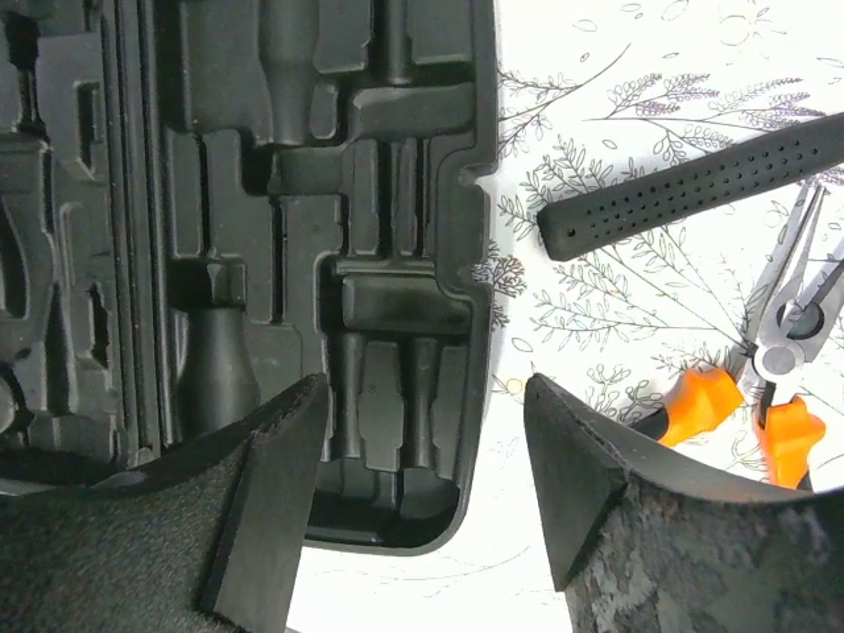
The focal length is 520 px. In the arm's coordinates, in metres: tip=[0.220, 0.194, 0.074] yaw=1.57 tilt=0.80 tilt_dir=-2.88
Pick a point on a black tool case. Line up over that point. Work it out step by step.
Black tool case: at (244, 211)
Going straight down, the gripper lands at: (455, 361)
Offset right in the image ≈ -0.087 m
Offset up in the image ≈ 0.057 m
Image right, in the arm's axes = (cos(yaw), sin(yaw)) = (cos(1.57), sin(1.57)) = (0.001, 1.000)
Image up, in the arm's axes = (-sin(yaw), cos(yaw)) = (-1.000, 0.001)
Move = offset right · image right + offset up · image up = -0.087 · (0.001, 1.000) + 0.057 · (-1.000, 0.001) = (-0.057, -0.087) m
New position = tip + move = (0.220, 0.194) + (-0.057, -0.087) = (0.163, 0.107) m
Length of the move = √((-0.057)² + (-0.087)²) = 0.104 m
Lined up before the move (within 0.02 m)? 0.104 ≥ 0.02, so no
